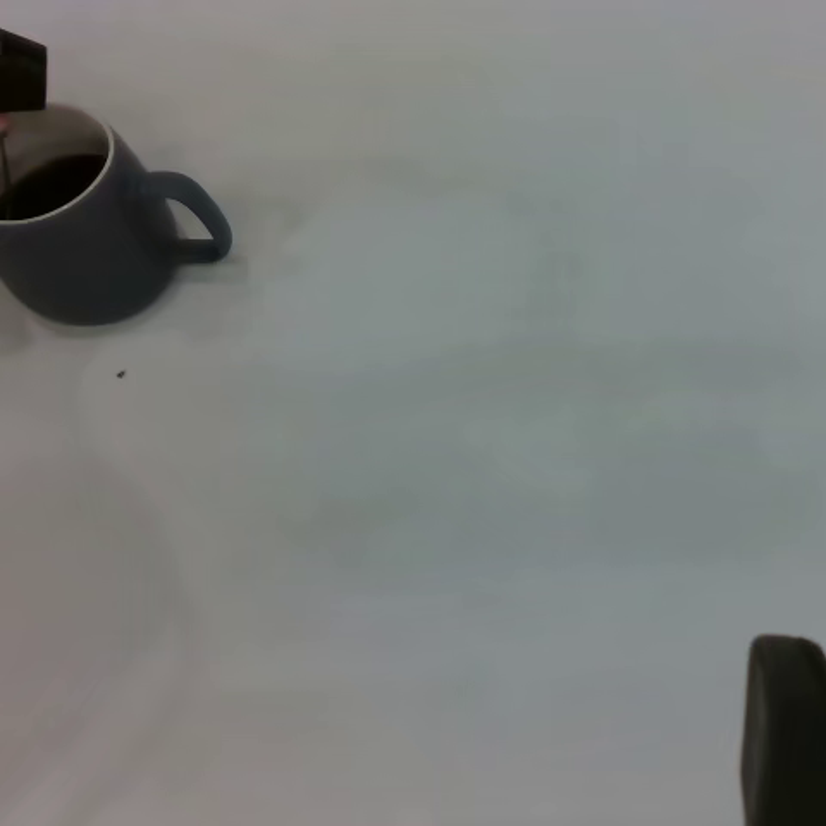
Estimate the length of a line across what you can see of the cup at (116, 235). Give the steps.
Physical size ≈ 10.2 cm
Opposite edges: (116, 135), (116, 320)
Size in pixels = 320 − 135 = 185 px
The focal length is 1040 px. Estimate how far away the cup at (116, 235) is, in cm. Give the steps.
Distance from the camera = focal length × physical size / size in pixels = 1040 × 10.2 / 185 = 57.3 cm
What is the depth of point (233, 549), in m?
0.509
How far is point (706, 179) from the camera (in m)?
0.617
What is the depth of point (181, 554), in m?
0.508
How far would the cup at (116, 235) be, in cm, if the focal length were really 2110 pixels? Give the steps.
Distance from the camera = focal length × physical size / size in pixels = 2110 × 10.2 / 185 = 116.3 cm
